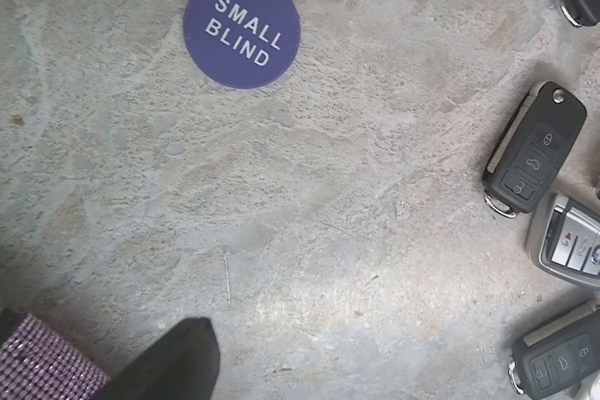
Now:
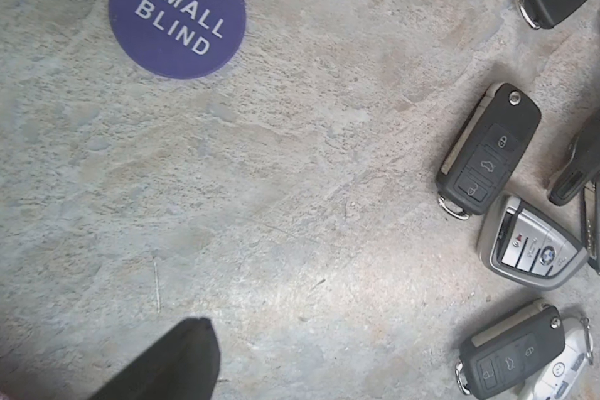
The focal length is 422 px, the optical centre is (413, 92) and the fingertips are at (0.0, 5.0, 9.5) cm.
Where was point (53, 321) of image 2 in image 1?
[140, 309]
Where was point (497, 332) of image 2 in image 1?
[549, 331]
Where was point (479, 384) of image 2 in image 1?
[532, 384]
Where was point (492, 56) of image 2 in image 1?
[534, 56]
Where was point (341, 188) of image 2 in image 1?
[390, 187]
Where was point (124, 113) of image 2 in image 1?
[197, 121]
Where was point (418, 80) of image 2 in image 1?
[461, 82]
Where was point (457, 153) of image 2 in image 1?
[502, 152]
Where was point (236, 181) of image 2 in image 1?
[295, 182]
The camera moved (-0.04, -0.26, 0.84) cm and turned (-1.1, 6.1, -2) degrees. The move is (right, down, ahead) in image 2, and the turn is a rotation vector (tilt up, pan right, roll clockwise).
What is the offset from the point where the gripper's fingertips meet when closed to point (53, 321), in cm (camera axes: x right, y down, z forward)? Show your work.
In image 1: (140, 309)
Lens distortion: small, but non-square pixels can throw off triangulation
Depth ≈ 16.4 cm
Right of the camera ≈ -14.1 cm
Down from the camera ≈ 8.3 cm
From the fingertips = (right, down, depth) - fingertips = (-14.1, 8.3, 16.4) - (0.0, 5.0, 9.5) = (-14.1, 3.3, 6.9) cm
Between the fingers? no
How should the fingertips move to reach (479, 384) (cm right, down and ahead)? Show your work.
In image 1: (532, 384)
Lens distortion: small
With the camera's turn undone = (532, 384) rotated by (1.1, -6.1, 2) degrees = (474, 369)
Shift in y = 369 - 384 = -15 px
Pixels from centre = 369 - 92 = 277 px
Depth = (focal length * move down - pixels from centre * move ahead) / shift = (422 * (-0.26) - 277 * 0.84) / (-15) = (-109.72 - 232.68) / (-15) = -342.4 / (-15) = 22.8 cm
Right of the camera ≈ 3.6 cm
Down from the camera ≈ 14.7 cm
From the fingertips = (right, down, depth) - fingertips = (3.6, 14.7, 22.8) - (0.0, 5.0, 9.5) = (3.6, 9.7, 13.3) cm
Between the fingers? no
